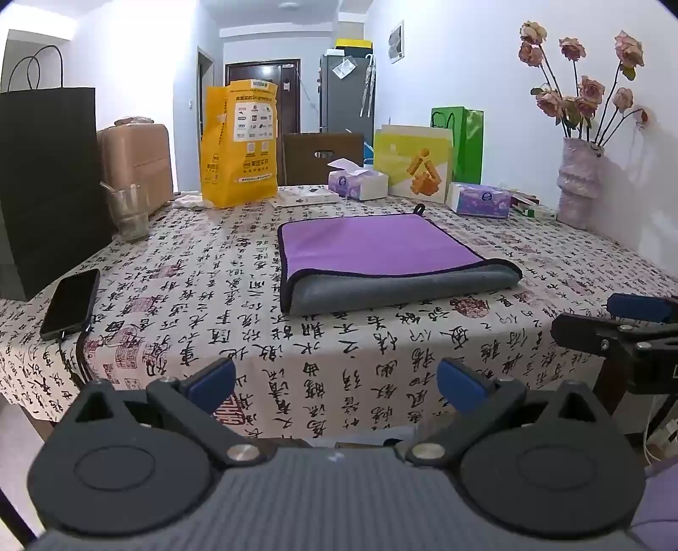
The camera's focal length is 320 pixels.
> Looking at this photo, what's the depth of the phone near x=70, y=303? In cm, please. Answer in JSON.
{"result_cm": 29.5}
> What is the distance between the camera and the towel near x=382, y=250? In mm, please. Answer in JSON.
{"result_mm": 458}
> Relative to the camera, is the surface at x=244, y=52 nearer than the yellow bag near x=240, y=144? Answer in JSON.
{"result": false}
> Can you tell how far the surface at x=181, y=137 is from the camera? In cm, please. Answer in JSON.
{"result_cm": 270.5}
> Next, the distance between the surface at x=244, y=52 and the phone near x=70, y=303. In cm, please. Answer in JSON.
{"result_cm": 524.2}
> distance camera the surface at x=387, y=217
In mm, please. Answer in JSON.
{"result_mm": 623}
